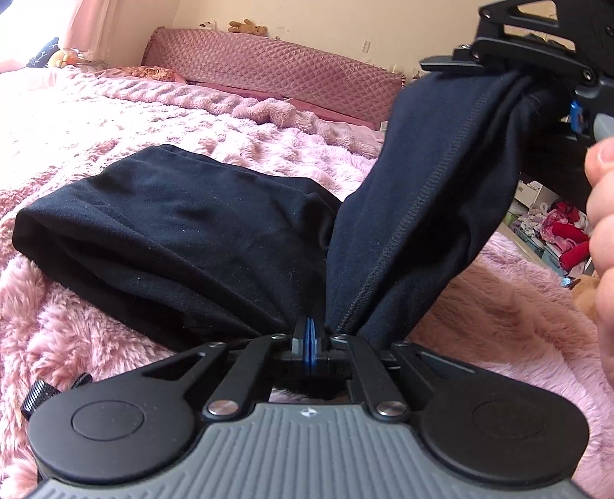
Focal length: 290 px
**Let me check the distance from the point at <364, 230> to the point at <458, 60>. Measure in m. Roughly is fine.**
0.12 meters

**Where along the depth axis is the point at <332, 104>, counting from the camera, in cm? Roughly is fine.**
171 centimeters

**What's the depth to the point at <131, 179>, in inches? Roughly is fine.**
9 inches

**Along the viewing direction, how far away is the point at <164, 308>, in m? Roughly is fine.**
0.13 meters

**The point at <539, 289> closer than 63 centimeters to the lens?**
Yes

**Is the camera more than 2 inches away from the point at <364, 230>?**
Yes

